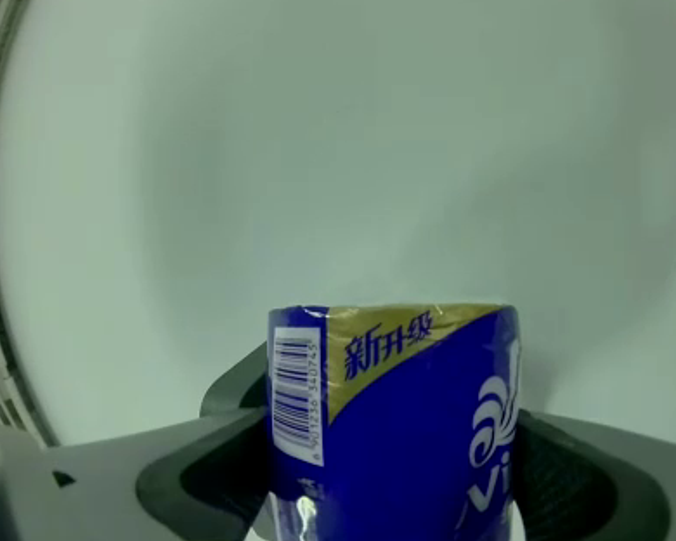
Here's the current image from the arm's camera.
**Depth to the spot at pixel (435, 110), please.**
129 mm

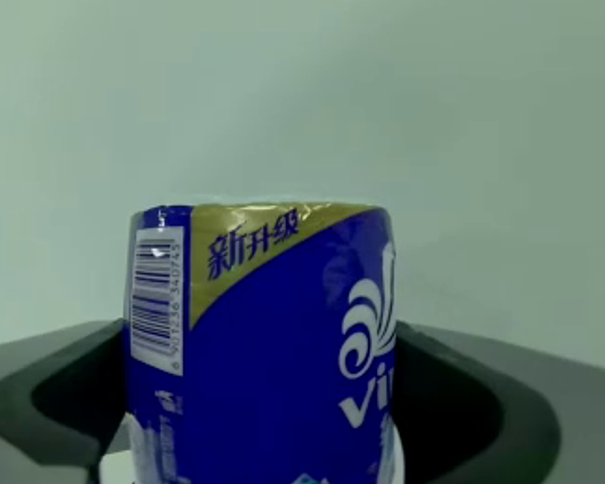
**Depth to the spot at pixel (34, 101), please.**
249 mm

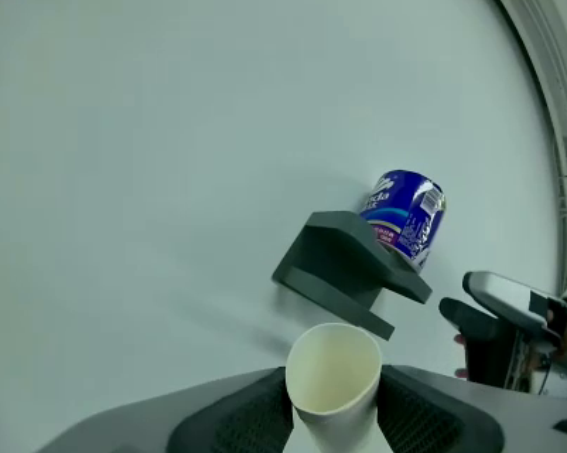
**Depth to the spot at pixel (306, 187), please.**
268 mm

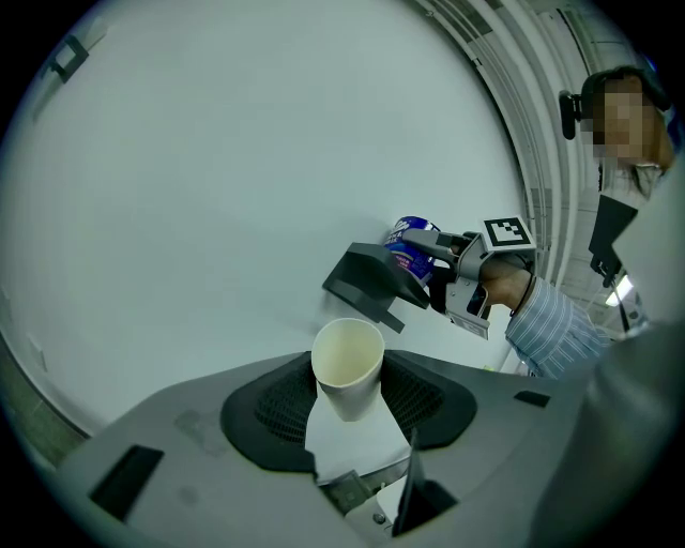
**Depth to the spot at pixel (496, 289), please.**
165 mm

